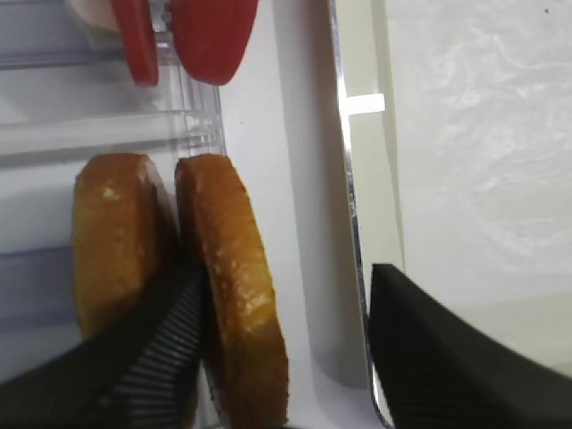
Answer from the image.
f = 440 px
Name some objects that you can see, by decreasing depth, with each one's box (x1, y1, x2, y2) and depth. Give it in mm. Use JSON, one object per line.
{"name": "clear plastic organizer", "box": [0, 0, 224, 382], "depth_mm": 199}
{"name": "red plastic utensil", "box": [171, 0, 257, 85], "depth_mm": 155}
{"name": "red plastic utensil", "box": [112, 0, 159, 86], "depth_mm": 146}
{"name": "orange brown wooden object", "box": [72, 154, 181, 339], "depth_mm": 111}
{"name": "orange brown wooden object", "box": [176, 155, 289, 429], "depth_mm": 110}

